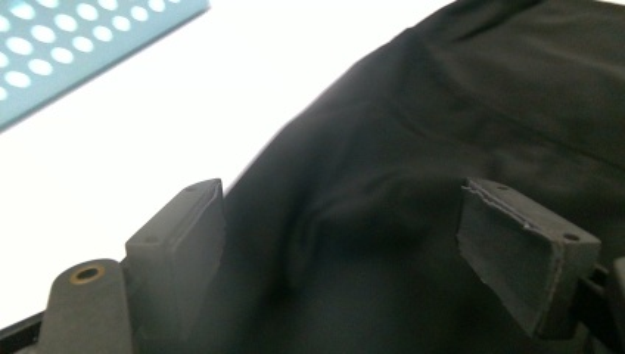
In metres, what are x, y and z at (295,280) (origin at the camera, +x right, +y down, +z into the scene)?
(-0.006, 0.037, 0.115)

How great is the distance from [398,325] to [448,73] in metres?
0.145

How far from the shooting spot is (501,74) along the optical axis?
0.176 m

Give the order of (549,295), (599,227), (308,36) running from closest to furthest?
(549,295) → (599,227) → (308,36)

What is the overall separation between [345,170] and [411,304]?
73 mm

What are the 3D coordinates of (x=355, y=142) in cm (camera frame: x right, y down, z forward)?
(2.3, -1.8, 16.6)

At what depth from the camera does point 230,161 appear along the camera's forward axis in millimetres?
173

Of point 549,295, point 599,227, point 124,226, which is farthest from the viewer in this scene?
point 124,226

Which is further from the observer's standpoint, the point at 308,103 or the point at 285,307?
the point at 308,103

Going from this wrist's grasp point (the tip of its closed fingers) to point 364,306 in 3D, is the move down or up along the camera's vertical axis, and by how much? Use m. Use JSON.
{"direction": "down", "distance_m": 0.035}

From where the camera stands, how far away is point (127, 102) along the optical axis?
215mm

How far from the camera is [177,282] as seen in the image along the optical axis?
63 mm

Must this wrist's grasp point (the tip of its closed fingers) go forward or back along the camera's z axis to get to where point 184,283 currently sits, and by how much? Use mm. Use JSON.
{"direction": "back", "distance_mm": 45}

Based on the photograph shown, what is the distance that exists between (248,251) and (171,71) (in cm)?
16.2

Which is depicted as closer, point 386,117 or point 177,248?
point 177,248

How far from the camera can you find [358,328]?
99 millimetres

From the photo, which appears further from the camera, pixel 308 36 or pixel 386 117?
pixel 308 36

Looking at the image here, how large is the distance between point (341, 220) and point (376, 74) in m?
0.102

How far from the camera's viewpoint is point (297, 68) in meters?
0.209

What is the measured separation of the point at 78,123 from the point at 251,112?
0.392 feet

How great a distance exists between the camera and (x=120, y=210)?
0.544 feet

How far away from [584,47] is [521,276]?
179 millimetres

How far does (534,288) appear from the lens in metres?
0.067

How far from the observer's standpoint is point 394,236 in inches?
4.73

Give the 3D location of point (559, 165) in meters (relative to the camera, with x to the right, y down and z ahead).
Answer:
(0.108, -0.005, 0.138)

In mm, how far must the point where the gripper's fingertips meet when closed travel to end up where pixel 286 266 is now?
34

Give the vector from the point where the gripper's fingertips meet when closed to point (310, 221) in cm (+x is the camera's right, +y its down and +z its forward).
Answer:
(-1.0, 1.2, 2.2)
